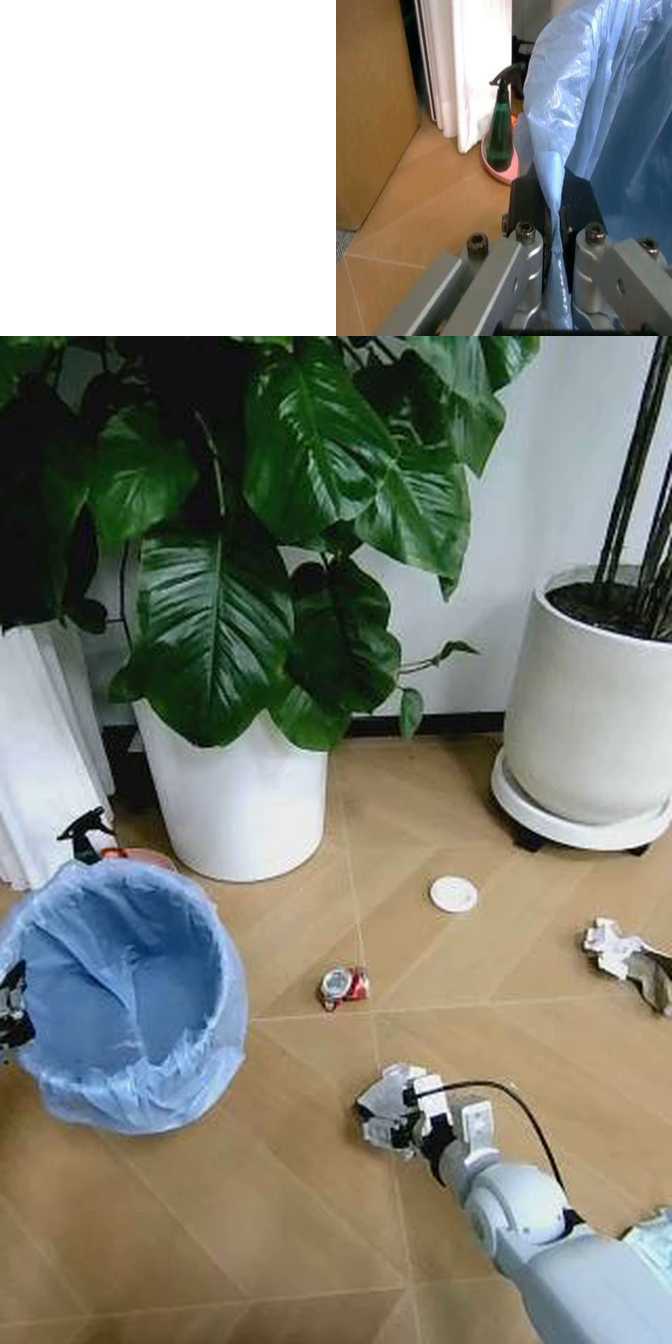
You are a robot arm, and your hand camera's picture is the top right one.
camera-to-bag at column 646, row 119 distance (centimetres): 18.9
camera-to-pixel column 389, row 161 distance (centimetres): 65.7
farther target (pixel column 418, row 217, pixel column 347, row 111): pixel column 418, row 217
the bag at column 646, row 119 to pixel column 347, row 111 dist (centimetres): 53.6
